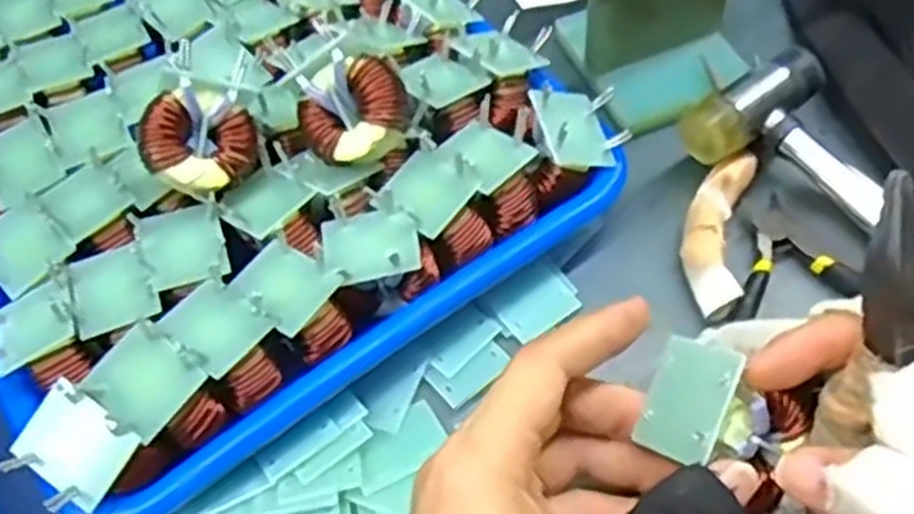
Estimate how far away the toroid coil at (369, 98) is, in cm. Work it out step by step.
Endpoints: (354, 57), (354, 162)
Physical size ≈ 3.9 cm
Apparent size = 162 - 57 = 105 px
Focal length ≈ 870 px
Depth = focal length × physical size / apparent size = 870 × 3.9 / 105 = 32.3 cm
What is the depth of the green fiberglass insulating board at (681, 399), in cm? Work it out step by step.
Endpoints: (713, 345), (669, 459)
Physical size ≈ 3.6 cm
Apparent size = √((713 - 669)² + (459 - 345)²) = 122 px
Depth = focal length × physical size / apparent size = 870 × 3.6 / 122 = 25.7 cm
